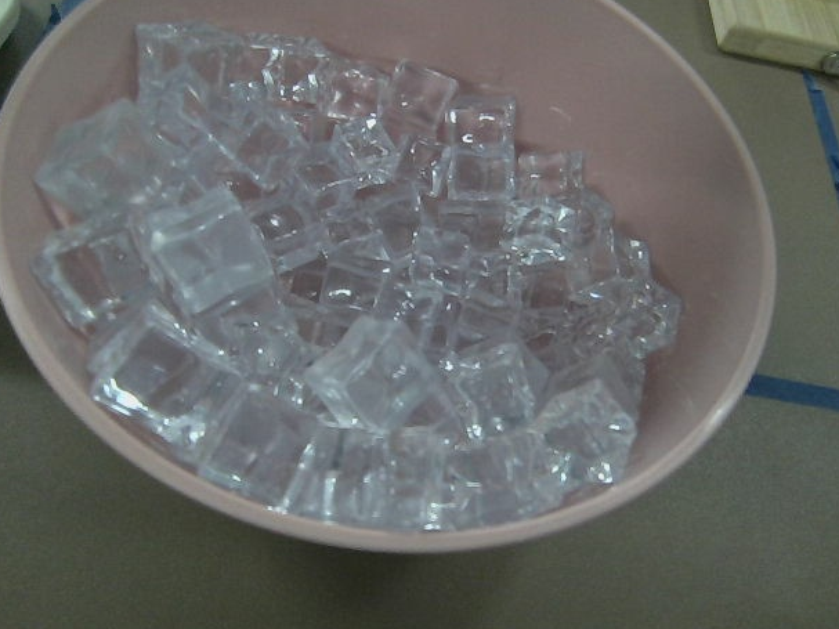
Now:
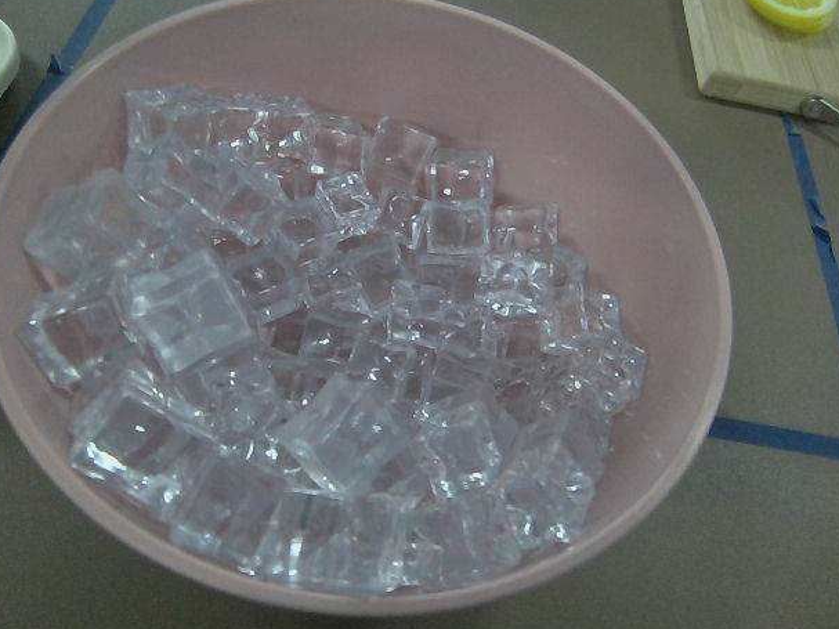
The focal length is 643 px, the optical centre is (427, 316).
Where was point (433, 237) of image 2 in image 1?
[455, 182]
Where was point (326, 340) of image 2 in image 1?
[346, 290]
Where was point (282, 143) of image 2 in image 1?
[297, 87]
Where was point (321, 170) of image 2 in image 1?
[338, 115]
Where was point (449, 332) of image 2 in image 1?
[473, 281]
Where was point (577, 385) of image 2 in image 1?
[608, 331]
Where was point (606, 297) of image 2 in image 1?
[635, 245]
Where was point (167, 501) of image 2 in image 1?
[193, 440]
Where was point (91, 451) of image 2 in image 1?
[112, 390]
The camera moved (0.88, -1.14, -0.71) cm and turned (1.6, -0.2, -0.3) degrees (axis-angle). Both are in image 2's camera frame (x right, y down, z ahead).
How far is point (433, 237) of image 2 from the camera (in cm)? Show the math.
Same point in image 1: (455, 182)
Lens distortion: small
With the camera's turn undone = (455, 182) rotated by (-1.6, 0.2, 0.3) degrees = (458, 201)
Disparity in y = 201 - 237 = -36 px
Pixels from centre = 201 - 316 = -115 px
Depth = (focal length * move down - pixels from centre * move ahead) / disparity = (643 * (-1.14) - (-115) * (-0.71)) / (-36) = (-733.02 - 81.65) / (-36) = -814.67 / (-36) = 22.6 cm
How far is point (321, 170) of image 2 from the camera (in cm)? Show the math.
Same point in image 1: (338, 115)
Lens distortion: small
With the camera's turn undone = (338, 115) rotated by (-1.6, 0.2, 0.3) degrees = (342, 134)
Disparity in y = 134 - 170 = -36 px
Pixels from centre = 134 - 316 = -182 px
Depth = (focal length * move down - pixels from centre * move ahead) / disparity = (643 * (-1.14) - (-182) * (-0.71)) / (-36) = (-733.02 - 129.22) / (-36) = -862.24 / (-36) = 24.0 cm
